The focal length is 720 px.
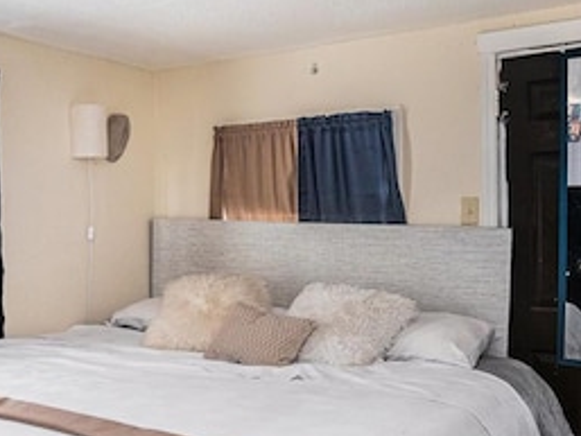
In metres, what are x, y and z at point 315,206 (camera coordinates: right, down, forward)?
(0.12, -0.06, 4.17)

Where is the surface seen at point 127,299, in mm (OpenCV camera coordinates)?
(-1048, 521, 4496)

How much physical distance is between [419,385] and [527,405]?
570mm

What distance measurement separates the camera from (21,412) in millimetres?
2207

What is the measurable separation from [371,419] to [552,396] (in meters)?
1.47

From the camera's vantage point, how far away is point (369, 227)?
3999mm

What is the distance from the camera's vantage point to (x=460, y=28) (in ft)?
12.7

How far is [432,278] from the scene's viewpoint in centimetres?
383

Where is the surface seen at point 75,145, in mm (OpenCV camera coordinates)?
(-1243, -419, 4028)

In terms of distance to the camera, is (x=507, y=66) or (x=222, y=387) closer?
(x=222, y=387)

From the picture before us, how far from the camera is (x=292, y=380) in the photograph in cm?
282

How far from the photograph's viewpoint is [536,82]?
3710 millimetres

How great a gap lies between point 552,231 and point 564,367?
64cm

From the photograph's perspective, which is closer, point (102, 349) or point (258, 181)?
point (102, 349)

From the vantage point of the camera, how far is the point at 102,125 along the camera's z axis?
406cm

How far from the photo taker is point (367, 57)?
4090 millimetres

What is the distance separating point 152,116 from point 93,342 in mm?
1856

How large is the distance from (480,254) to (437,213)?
313mm

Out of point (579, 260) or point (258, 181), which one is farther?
point (258, 181)

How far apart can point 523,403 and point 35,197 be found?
8.49 ft

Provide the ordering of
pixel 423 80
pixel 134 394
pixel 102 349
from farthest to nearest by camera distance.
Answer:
pixel 423 80, pixel 102 349, pixel 134 394

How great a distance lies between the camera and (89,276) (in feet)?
13.8

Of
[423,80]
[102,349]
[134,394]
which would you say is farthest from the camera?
[423,80]
